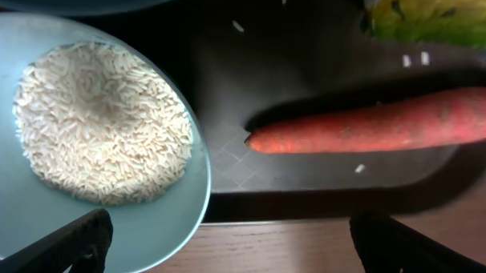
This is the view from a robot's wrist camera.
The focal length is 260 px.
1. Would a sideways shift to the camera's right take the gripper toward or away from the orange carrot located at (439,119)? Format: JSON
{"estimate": "toward"}
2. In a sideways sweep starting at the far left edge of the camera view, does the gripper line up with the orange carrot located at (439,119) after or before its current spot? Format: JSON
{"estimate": "after"}
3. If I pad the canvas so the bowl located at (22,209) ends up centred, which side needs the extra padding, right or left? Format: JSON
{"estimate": "left"}
